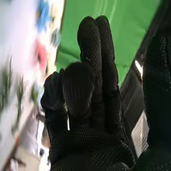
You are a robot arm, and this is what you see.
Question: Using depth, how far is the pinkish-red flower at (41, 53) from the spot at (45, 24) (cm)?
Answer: ~4.6 centimeters.

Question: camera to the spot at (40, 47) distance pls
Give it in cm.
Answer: ~23.9 centimeters.

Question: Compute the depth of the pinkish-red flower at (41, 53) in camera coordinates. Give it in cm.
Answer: ~23.8 centimeters.

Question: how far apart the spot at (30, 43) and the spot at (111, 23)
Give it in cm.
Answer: ~134.5 centimeters.

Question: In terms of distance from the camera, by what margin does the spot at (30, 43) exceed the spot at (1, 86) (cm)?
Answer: ~5.5 centimeters.

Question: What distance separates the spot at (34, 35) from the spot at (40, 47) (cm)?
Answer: ~3.4 centimeters.

